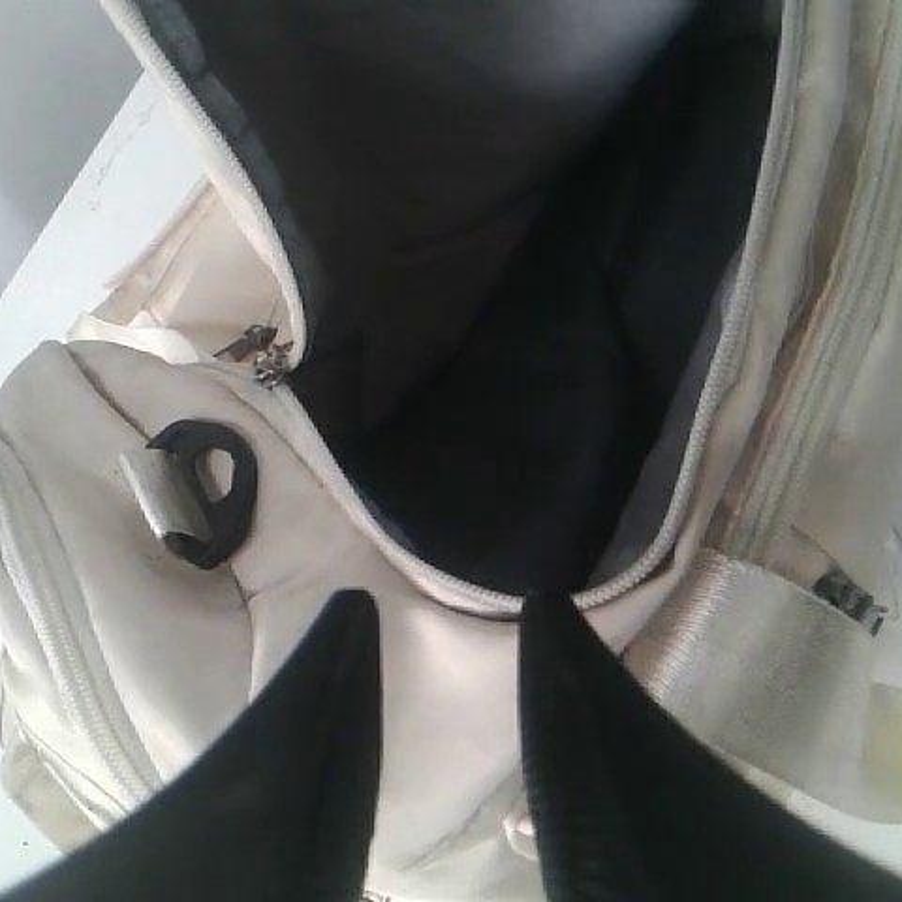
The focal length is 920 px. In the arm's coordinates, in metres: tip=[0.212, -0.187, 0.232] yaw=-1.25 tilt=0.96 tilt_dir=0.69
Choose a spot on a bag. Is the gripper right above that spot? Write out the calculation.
Bag: pixel (357, 393)
Spot straight below the gripper: (764, 824)
Offset right in the picture ≈ -0.118 m
Offset up in the picture ≈ 0.154 m
Picture right, in the arm's axes = (cos(yaw), sin(yaw)) = (cos(-1.25), sin(-1.25)) = (0.315, -0.949)
Picture up, in the arm's axes = (-sin(yaw), cos(yaw)) = (0.949, 0.315)
Move = offset right · picture right + offset up · picture up = -0.118 · (0.315, -0.949) + 0.154 · (0.949, 0.315) = (0.109, 0.160) m
Target = tip + move = (0.212, -0.187) + (0.109, 0.160) = (0.321, -0.027) m
Distance to move = √(0.109² + 0.160²) = 0.194 m
Lined up (within 0.02 m)? 0.194 ≥ 0.02, so no
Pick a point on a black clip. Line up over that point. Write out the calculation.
Black clip: pixel (186, 440)
Spot straight below the gripper: (764, 824)
Offset right in the picture ≈ -0.113 m
Offset up in the picture ≈ 0.088 m
Picture right, in the arm's axes = (cos(yaw), sin(yaw)) = (cos(-1.25), sin(-1.25)) = (0.315, -0.949)
Picture up, in the arm's axes = (-sin(yaw), cos(yaw)) = (0.949, 0.315)
Move = offset right · picture right + offset up · picture up = -0.113 · (0.315, -0.949) + 0.088 · (0.949, 0.315) = (0.048, 0.135) m
Target = tip + move = (0.212, -0.187) + (0.048, 0.135) = (0.260, -0.052) m
Distance to move = √(0.048² + 0.135²) = 0.143 m
Lined up already (within 0.02 m)? 0.143 ≥ 0.02, so no
